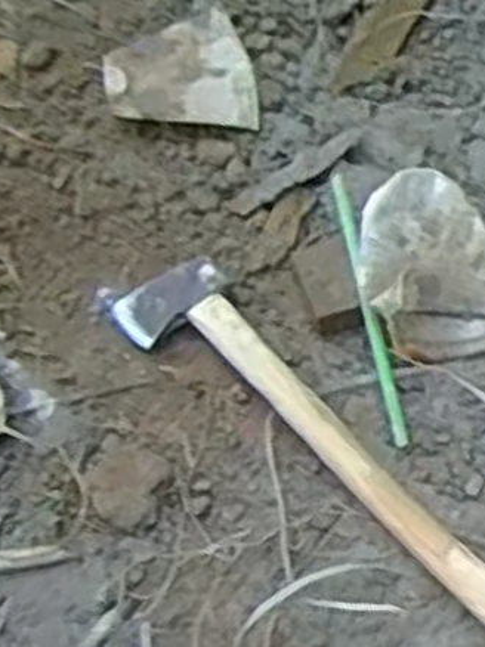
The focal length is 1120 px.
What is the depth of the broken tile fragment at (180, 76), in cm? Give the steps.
Edge pixels: (101, 70), (254, 70)
Physical size ≈ 11.6 cm
Size in pixels = 254 - 101 = 153 px
Distance from the camera = focal length × physical size / size in pixels = 1120 × 11.6 / 153 = 84.9 cm
